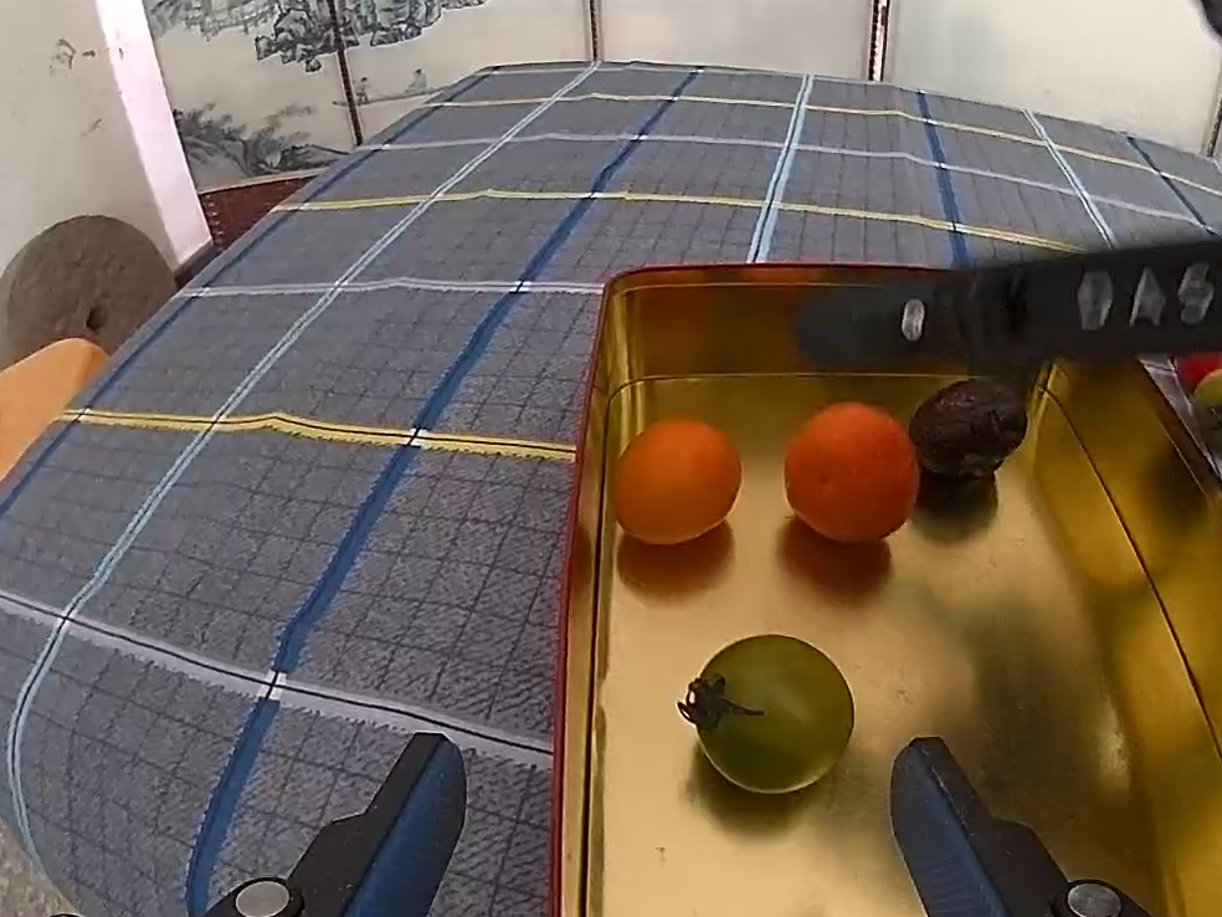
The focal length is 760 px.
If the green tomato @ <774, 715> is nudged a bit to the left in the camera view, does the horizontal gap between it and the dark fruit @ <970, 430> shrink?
no
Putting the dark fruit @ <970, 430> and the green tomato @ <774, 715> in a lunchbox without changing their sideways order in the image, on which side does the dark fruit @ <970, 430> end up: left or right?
right
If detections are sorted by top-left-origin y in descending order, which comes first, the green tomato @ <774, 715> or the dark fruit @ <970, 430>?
the green tomato
